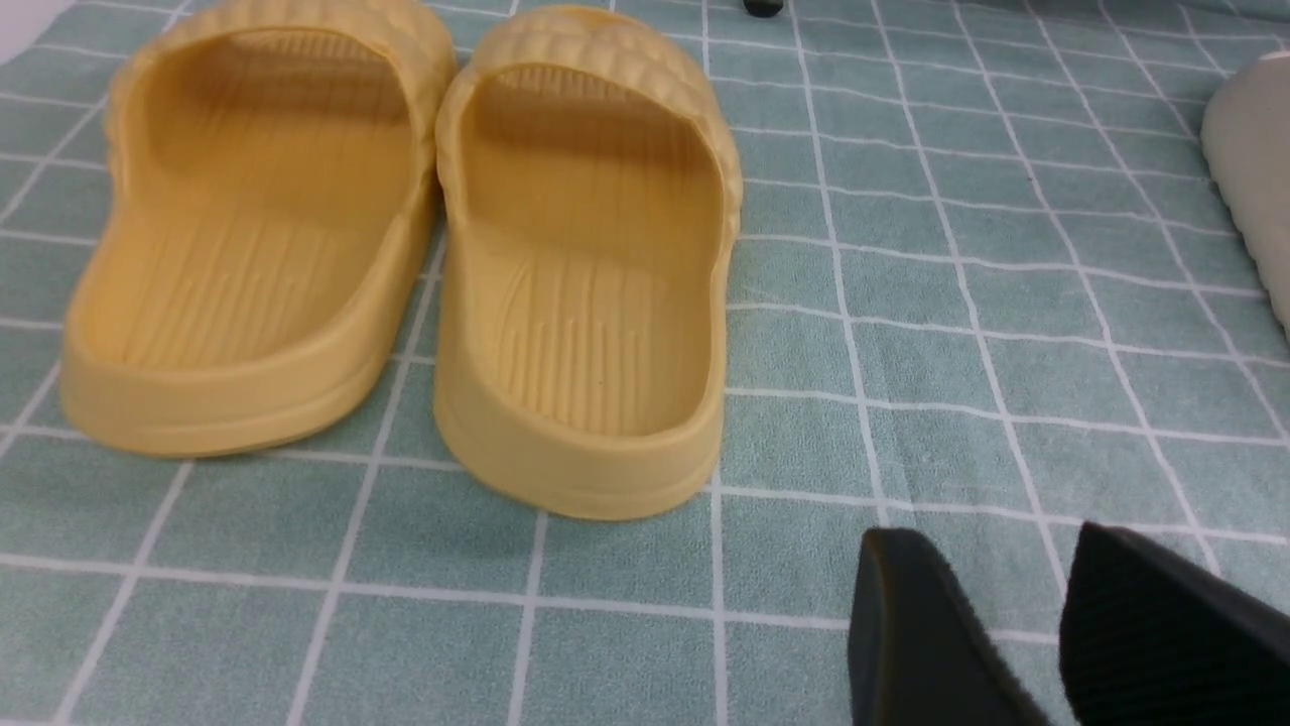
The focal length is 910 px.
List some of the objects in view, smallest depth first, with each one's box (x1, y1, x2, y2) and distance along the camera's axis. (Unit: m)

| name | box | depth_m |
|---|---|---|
| yellow rubber slipper | [60, 0, 456, 456] | 0.274 |
| yellow rubber slipper | [433, 6, 743, 520] | 0.328 |

